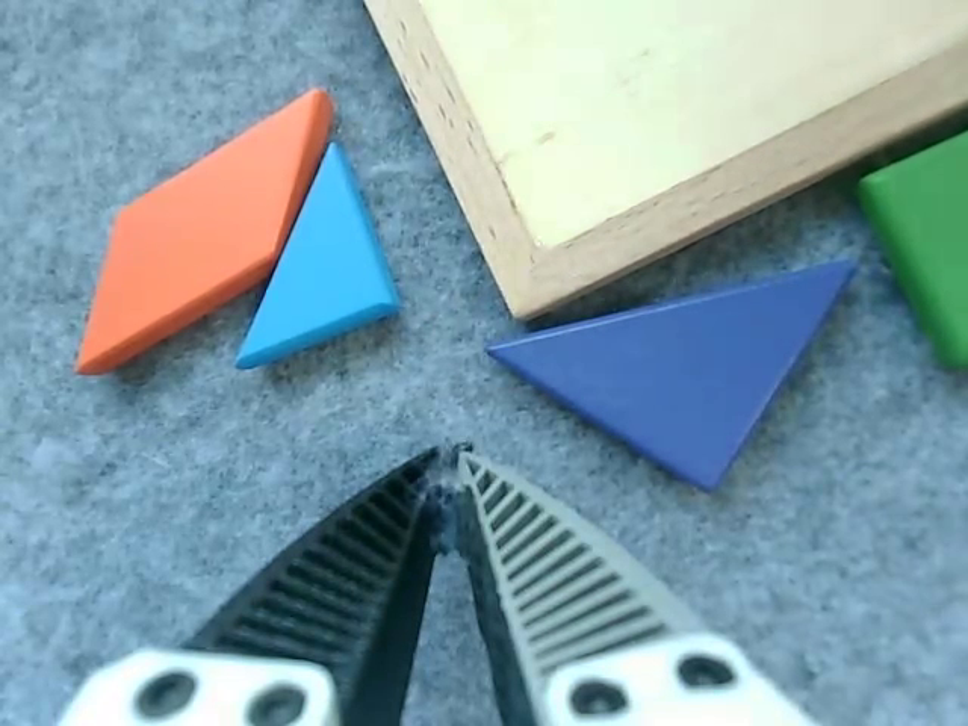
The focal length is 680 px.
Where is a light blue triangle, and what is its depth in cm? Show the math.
Position in the image: (316, 265)
Opposite edges: (282, 253), (398, 304)
Size in pixels = √((398 − 282)² + (304 − 253)²) = 127 px
Actual size ≈ 2.5 cm
Depth = focal length × actual size ÷ size in pixels = 680 × 2.5 ÷ 127 = 13.4 cm
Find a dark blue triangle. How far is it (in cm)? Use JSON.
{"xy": [690, 363], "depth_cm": 11.9}
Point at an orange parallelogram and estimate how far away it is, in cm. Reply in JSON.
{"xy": [204, 235], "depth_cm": 13.6}
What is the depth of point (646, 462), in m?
0.129
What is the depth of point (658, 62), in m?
0.129
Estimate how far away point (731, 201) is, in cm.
11.9
